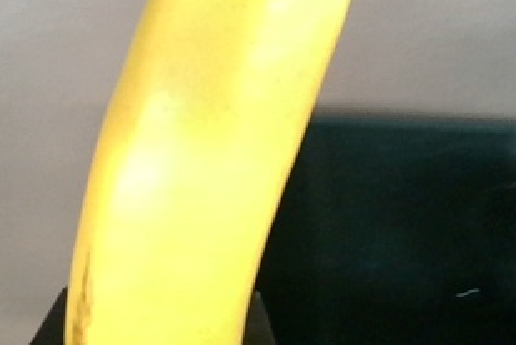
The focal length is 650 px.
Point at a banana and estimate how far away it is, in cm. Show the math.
Pixel: (212, 144)
Endpoints: (101, 130), (286, 178)
Size in the image = sqrt((286 - 101)^2 + (178 - 130)^2) = 191 px
True size ≈ 3.5 cm
Depth = focal length * true size / size in the image = 650 * 3.5 / 191 = 11.9 cm
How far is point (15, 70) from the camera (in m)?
0.39
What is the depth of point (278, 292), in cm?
39.9
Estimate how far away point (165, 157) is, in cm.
11.2
